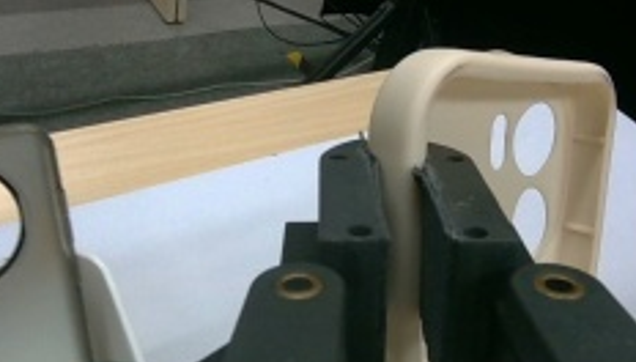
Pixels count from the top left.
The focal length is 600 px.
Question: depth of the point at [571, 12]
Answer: I'd say 1.21m.

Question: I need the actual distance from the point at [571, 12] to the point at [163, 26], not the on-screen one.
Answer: It's about 1.17m.

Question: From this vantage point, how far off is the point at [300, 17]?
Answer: Roughly 1.99m.

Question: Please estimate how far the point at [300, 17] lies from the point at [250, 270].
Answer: The distance is about 1.72m.

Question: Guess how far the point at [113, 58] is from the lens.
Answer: 1.64m from the camera.

